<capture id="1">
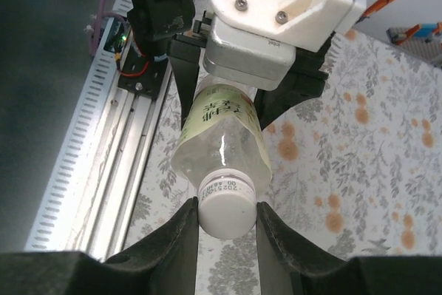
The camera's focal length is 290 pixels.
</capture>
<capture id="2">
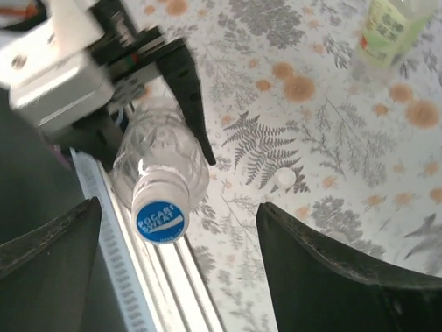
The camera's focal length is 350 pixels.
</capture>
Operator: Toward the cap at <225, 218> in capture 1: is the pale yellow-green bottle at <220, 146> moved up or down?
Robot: Down.
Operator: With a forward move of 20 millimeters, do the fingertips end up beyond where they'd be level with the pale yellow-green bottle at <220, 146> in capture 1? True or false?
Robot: False.
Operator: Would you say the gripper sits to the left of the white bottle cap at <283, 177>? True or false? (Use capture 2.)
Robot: True.
